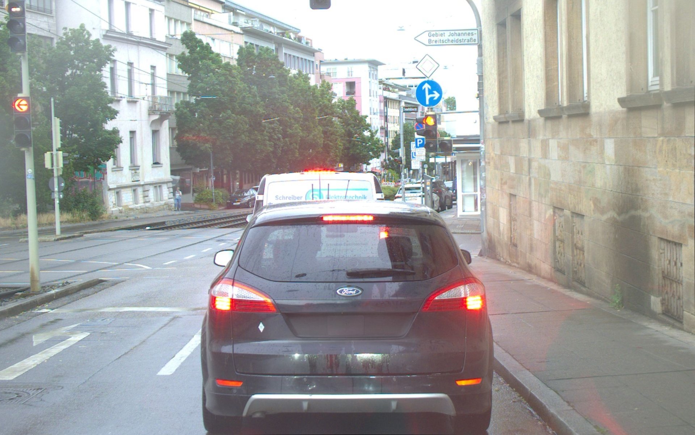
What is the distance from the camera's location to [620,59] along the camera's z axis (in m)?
14.4

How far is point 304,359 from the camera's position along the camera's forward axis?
6.90 meters

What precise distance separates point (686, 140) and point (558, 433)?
17.8ft

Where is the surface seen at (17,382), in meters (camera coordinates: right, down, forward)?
(-2.71, 1.39, 10.24)

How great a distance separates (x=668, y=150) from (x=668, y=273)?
1.24 m

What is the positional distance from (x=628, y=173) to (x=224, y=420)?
8300 mm

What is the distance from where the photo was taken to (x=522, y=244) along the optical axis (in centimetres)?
2293

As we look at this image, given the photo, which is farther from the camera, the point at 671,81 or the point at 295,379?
the point at 671,81

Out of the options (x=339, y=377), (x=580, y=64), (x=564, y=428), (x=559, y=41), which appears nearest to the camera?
(x=339, y=377)

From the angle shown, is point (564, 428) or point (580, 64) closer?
point (564, 428)

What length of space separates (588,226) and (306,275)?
1047cm

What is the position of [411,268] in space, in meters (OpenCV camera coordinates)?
(0.37, 0.31, 6.97)

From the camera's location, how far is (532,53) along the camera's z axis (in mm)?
22030

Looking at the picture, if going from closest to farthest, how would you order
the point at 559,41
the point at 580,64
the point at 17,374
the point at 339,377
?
the point at 339,377 < the point at 17,374 < the point at 580,64 < the point at 559,41

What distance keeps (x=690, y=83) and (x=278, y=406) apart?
6.35 meters

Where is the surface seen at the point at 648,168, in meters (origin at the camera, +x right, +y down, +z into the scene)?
(3.26, -0.48, 13.33)

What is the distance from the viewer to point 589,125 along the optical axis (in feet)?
53.7

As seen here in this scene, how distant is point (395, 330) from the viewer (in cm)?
698

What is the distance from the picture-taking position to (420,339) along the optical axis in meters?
7.01

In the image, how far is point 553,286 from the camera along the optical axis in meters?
17.7

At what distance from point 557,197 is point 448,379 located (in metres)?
12.1

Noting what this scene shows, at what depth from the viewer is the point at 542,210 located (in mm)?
20343

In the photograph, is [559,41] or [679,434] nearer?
[679,434]
